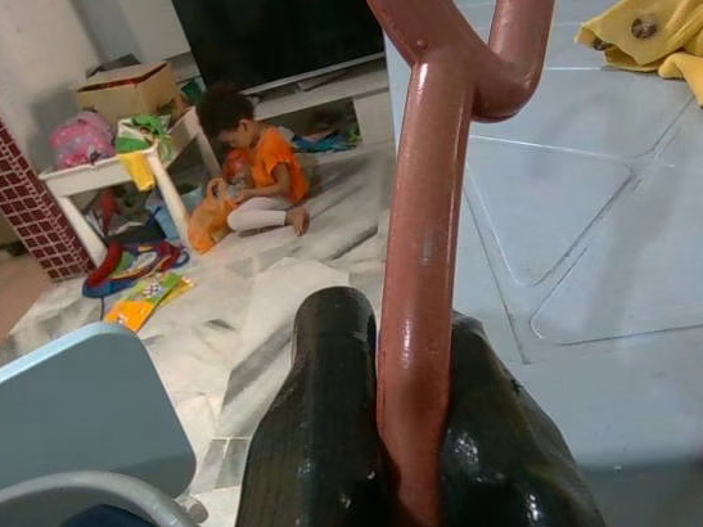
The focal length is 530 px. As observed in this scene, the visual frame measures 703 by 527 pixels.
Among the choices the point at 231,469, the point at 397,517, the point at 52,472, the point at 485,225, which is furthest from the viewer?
the point at 231,469

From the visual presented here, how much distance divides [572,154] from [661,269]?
100 millimetres

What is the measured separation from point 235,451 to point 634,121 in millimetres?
1059

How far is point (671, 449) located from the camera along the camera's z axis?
10.9cm

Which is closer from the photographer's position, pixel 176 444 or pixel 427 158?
pixel 427 158

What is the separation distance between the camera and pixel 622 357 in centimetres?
13.3

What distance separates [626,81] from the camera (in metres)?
0.296

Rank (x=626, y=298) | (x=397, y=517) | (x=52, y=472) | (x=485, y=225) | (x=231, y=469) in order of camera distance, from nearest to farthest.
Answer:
1. (x=397, y=517)
2. (x=626, y=298)
3. (x=485, y=225)
4. (x=52, y=472)
5. (x=231, y=469)

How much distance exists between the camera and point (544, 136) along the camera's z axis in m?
0.267

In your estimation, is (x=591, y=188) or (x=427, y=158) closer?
(x=427, y=158)

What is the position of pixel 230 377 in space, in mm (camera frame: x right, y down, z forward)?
(-308, 291, 1329)

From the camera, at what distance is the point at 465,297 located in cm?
16.6

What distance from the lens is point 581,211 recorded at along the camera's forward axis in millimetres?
202

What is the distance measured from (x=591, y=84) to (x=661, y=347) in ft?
0.728

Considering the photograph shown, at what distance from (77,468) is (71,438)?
0.027 m

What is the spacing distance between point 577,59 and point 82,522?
44.5cm

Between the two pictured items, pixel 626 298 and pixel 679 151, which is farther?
pixel 679 151

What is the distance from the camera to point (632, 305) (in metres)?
0.150

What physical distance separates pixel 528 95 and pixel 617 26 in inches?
10.73

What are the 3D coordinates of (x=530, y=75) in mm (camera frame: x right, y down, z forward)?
(26, -27, 77)

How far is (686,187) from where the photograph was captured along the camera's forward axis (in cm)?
20.3

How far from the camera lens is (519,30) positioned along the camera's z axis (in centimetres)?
8.0

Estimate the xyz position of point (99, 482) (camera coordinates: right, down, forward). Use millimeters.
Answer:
(-169, 147, 347)
